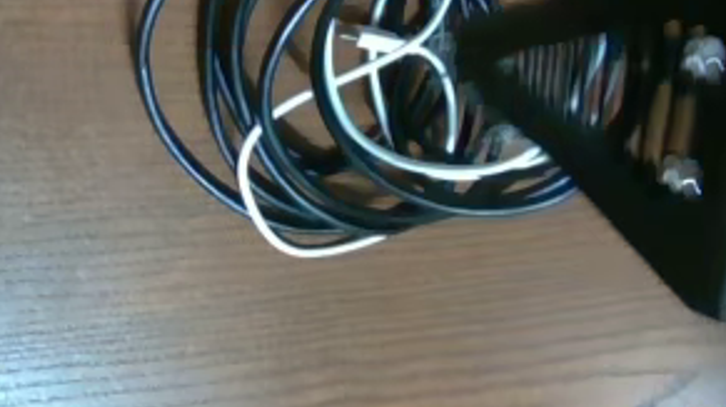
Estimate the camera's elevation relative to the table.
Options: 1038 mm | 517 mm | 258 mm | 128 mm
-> 258 mm
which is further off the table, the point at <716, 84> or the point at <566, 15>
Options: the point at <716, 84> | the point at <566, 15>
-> the point at <716, 84>
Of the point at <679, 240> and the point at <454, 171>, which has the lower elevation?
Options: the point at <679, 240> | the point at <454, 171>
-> the point at <454, 171>
